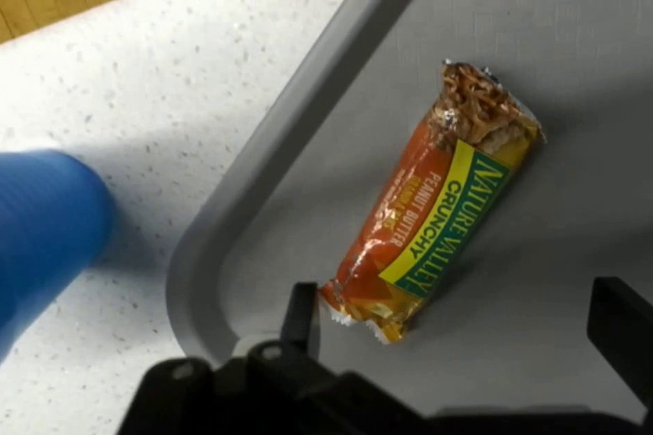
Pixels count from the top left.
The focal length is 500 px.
At its longest, the orange packet at pixel (433, 204) measures roughly 12.1 centimetres.
The breadth of the orange packet at pixel (433, 204) is about 4.1 centimetres.
